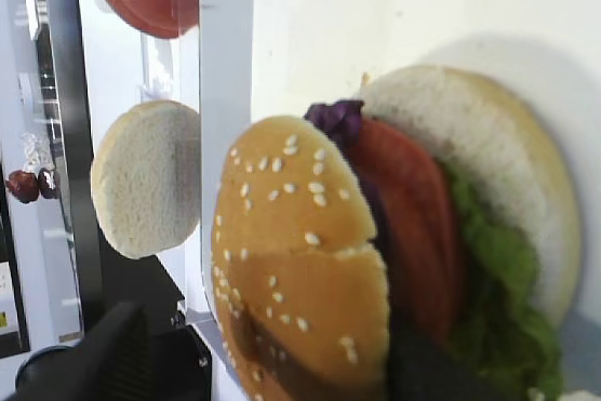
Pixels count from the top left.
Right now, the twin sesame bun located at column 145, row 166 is 0.169 m from the gripper tips.
